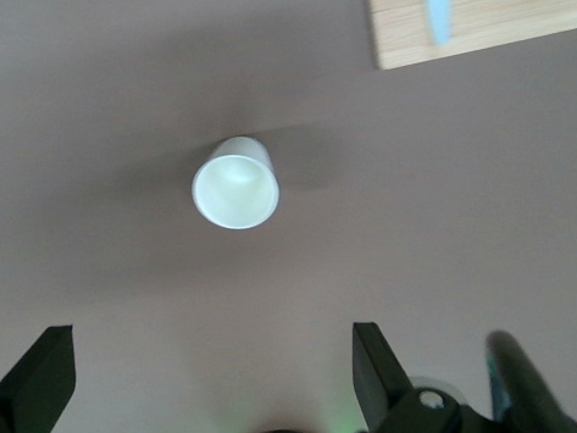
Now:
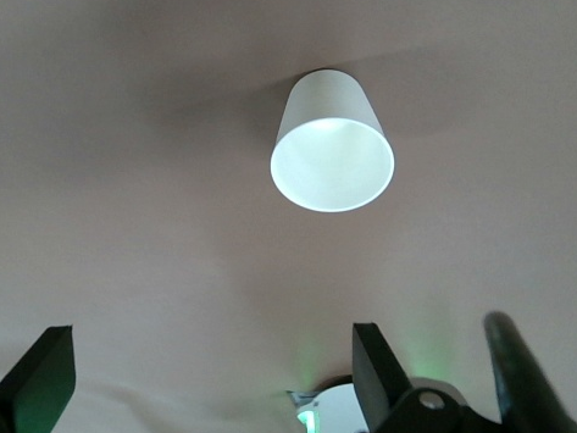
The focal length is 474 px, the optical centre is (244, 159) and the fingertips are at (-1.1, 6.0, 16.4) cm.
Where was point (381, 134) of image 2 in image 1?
[272, 173]
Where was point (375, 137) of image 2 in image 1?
[268, 177]
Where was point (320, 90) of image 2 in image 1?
[232, 146]
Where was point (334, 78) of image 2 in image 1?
[244, 140]
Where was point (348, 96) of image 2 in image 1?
[252, 151]
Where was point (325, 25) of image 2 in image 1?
[238, 105]
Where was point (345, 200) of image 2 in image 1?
[249, 221]
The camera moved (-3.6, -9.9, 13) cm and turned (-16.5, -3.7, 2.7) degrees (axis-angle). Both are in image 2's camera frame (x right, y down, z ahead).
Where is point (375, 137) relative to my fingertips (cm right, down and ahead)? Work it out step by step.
In image 1: (268, 177)
Lens distortion: small
Corrected for the turn = (268, 177) rotated by (16.5, 3.7, -2.7) degrees = (298, 36)
Disparity in y = 36 - 137 = -101 px
Pixels from centre = 36 - 159 = -123 px
Depth = (focal length * move down - pixels from centre * move ahead) / disparity = (474 * (-9.9) - (-123) * 13) / (-101) = (-4692.6 - (-1599)) / (-101) = -3093.6 / (-101) = 30.6 cm
Right of the camera = (x - centre x) * depth / focal length = (375 - 244) * 30.6 / 474 = 8.5 cm
Down from the camera = (y - centre y) * depth / focal length = (137 - 159) * 30.6 / 474 = -1.4 cm
Offset = (right, down, depth) - fingertips = (8.5, -1.4, 30.6) - (-1.1, 6.0, 16.4) = (9.6, -7.4, 14.2) cm
Would closing now pinch that exact spot? no
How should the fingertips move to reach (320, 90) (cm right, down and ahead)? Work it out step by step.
In image 1: (232, 146)
Lens distortion: small
Corrected for the turn = (232, 146) rotated by (16.5, 3.7, -2.7) degrees = (259, 4)
Disparity in y = 4 - 90 = -86 px
Pixels from centre = 4 - 159 = -155 px
Depth = (focal length * move down - pixels from centre * move ahead) / disparity = (474 * (-9.9) - (-155) * 13) / (-86) = (-4692.6 - (-2015)) / (-86) = -2677.6 / (-86) = 31.1 cm
Right of the camera = (x - centre x) * depth / focal length = (320 - 244) * 31.1 / 474 = 5.0 cm
Down from the camera = (y - centre y) * depth / focal length = (90 - 159) * 31.1 / 474 = -4.5 cm
Offset = (right, down, depth) - fingertips = (5.0, -4.5, 31.1) - (-1.1, 6.0, 16.4) = (6.1, -10.5, 14.7) cm
Would closing now pinch that exact spot? no
